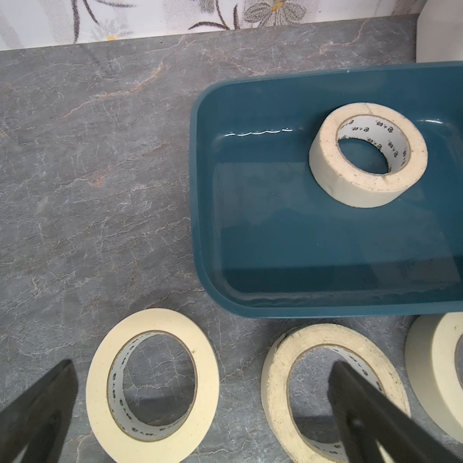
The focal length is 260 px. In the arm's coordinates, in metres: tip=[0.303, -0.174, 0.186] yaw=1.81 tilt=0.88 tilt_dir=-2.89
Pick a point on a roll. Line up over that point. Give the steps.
Roll: at (151, 380)
Spot straight below the gripper: (203, 359)
Error right in the picture: about -0.052 m
Error up in the picture: about -0.019 m
Picture right, in the arm's axes = (cos(yaw), sin(yaw)) = (cos(1.81), sin(1.81)) = (-0.237, 0.972)
Picture up, in the arm's axes = (-sin(yaw), cos(yaw)) = (-0.972, -0.237)
Move = error right * picture right + error up * picture up = -0.052 * (-0.237, 0.972) + (-0.019) * (-0.972, -0.237) = (0.031, -0.046) m
Target = tip + move = (0.303, -0.174) + (0.031, -0.046) = (0.334, -0.220) m
Distance to move = sqrt(0.031^2 + (-0.046)^2) = 0.055 m
Lined up before the move (within 0.02 m)? 0.055 >= 0.02, so no
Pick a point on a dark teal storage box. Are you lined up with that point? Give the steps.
Dark teal storage box: at (323, 249)
Spot straight below the gripper: (203, 359)
Error right in the picture: about 0.133 m
Error up in the picture: about 0.102 m
Picture right, in the arm's axes = (cos(yaw), sin(yaw)) = (cos(1.81), sin(1.81)) = (-0.237, 0.972)
Picture up, in the arm's axes = (-sin(yaw), cos(yaw)) = (-0.972, -0.237)
Move = error right * picture right + error up * picture up = 0.133 * (-0.237, 0.972) + 0.102 * (-0.972, -0.237) = (-0.131, 0.105) m
Target = tip + move = (0.303, -0.174) + (-0.131, 0.105) = (0.172, -0.069) m
Distance to move = sqrt((-0.131)^2 + 0.105^2) = 0.168 m
Lined up (within 0.02 m)? 0.168 >= 0.02, so no
